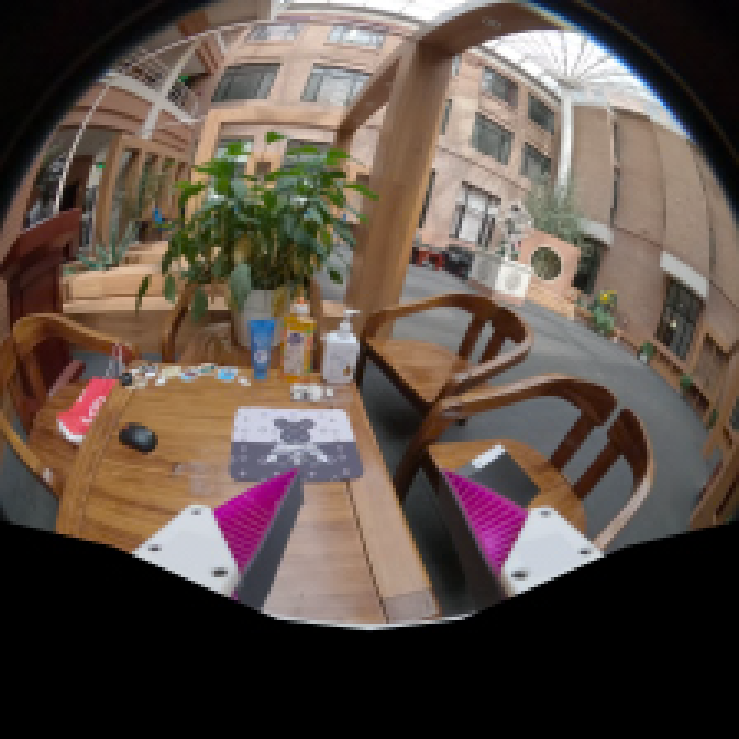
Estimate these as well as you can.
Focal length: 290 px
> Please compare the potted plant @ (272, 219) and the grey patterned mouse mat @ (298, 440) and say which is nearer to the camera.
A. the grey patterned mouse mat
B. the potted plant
A
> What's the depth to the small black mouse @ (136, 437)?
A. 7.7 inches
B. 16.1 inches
B
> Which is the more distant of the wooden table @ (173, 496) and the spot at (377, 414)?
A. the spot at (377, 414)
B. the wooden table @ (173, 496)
A
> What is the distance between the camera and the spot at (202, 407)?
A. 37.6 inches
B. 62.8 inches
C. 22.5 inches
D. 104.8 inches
C
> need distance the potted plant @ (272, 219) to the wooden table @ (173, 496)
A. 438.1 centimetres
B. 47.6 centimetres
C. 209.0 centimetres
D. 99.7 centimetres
D
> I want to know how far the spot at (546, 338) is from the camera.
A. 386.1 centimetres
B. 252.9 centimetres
A
